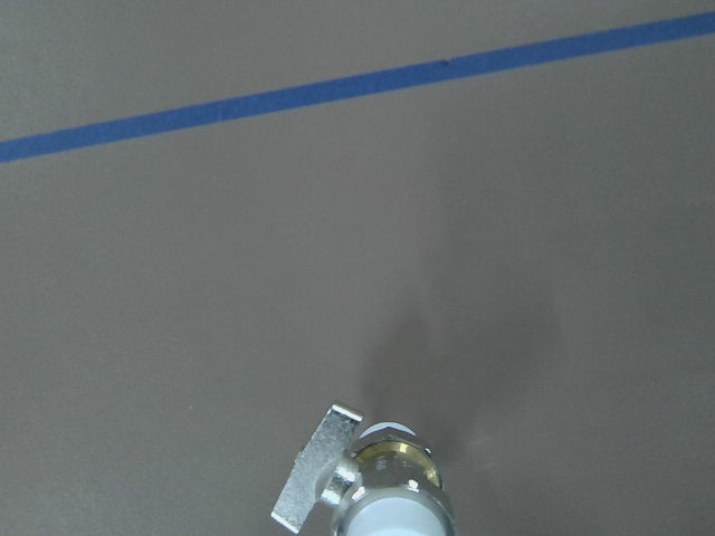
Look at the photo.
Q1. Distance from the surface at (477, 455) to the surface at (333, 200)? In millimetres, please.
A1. 137

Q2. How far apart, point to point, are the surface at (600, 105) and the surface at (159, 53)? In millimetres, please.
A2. 208

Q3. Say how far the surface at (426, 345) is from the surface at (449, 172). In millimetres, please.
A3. 82

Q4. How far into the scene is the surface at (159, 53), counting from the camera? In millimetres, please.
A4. 245

